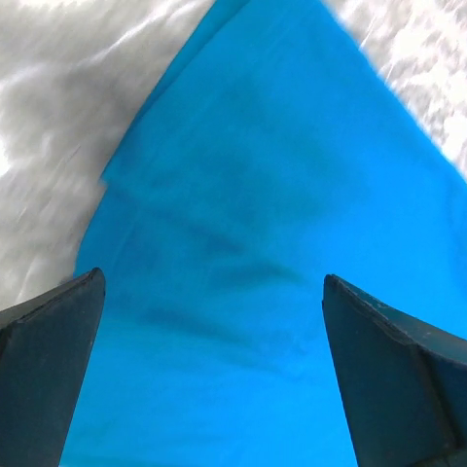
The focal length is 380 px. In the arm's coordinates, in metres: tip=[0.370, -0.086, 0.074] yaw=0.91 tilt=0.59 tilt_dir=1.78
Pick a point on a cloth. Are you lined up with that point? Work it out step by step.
Cloth: pixel (270, 170)
Spot straight below the gripper: (171, 224)
Offset right in the image ≈ 0.056 m
Offset up in the image ≈ 0.024 m
Image right, in the arm's axes = (cos(yaw), sin(yaw)) = (cos(0.91), sin(0.91)) = (0.614, 0.790)
Image up, in the arm's axes = (-sin(yaw), cos(yaw)) = (-0.790, 0.614)
Move = offset right · image right + offset up · image up = 0.056 · (0.614, 0.790) + 0.024 · (-0.790, 0.614) = (0.015, 0.059) m
Goal = tip + move = (0.370, -0.086) + (0.015, 0.059) = (0.385, -0.027) m
Length of the move = √(0.015² + 0.059²) = 0.061 m
Lined up (within 0.02 m)? 0.061 ≥ 0.02, so no
